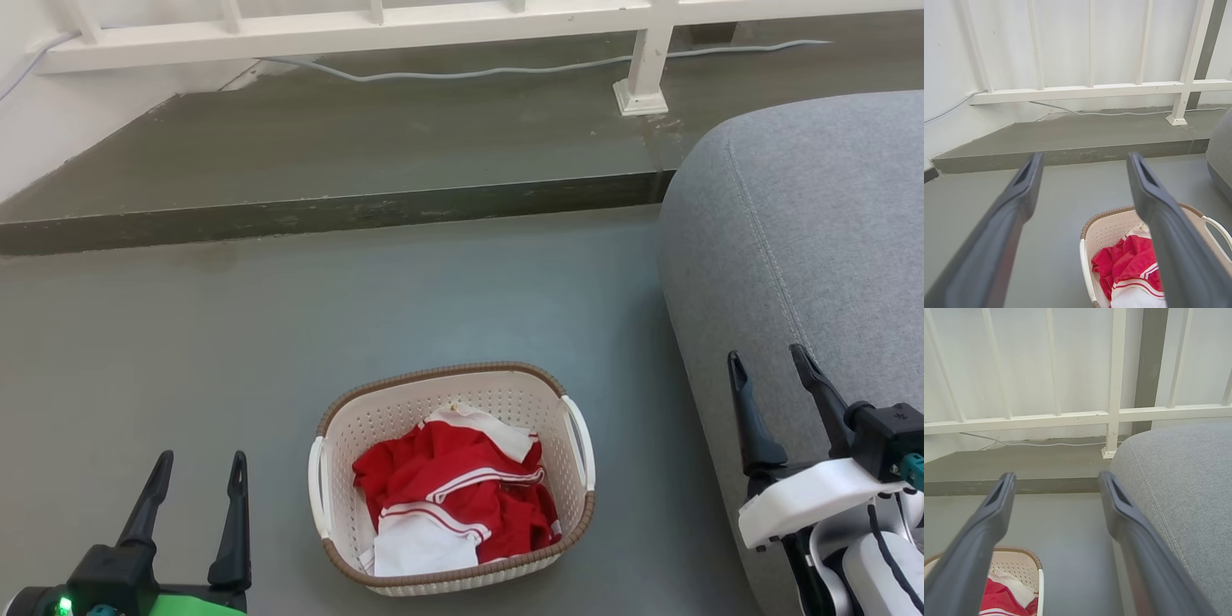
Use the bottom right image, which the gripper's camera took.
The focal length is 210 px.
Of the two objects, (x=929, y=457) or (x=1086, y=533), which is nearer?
(x=1086, y=533)

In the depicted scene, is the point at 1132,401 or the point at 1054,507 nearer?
the point at 1054,507

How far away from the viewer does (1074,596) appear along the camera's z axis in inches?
19.49

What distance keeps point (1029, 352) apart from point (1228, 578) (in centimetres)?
90.7

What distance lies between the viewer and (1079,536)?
641 mm

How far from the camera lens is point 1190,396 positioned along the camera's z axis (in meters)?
0.837

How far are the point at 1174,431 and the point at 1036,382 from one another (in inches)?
26.03

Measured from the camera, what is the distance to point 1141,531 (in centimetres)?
7.6

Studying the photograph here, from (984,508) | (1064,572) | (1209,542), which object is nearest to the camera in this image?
(984,508)

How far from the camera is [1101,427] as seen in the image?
3.387ft

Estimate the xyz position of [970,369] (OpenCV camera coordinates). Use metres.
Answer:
(-0.474, -0.412, 0.868)

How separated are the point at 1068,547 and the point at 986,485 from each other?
1.309ft

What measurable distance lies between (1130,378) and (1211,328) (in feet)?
1.103

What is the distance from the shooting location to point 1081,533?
64.9cm

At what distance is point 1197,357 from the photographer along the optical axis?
761 mm

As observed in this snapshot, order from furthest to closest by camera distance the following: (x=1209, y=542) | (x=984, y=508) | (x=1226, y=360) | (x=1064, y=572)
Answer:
1. (x=1226, y=360)
2. (x=1064, y=572)
3. (x=1209, y=542)
4. (x=984, y=508)

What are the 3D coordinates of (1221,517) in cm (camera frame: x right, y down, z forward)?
(16.5, 6.4, 26.2)

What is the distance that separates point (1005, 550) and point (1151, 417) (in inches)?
25.91

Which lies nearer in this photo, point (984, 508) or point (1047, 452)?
point (984, 508)

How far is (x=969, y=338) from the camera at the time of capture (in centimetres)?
80.0

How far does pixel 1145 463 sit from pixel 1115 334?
1.543ft

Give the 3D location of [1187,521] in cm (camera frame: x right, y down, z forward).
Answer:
(13.1, 7.2, 27.1)

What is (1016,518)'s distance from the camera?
699 mm
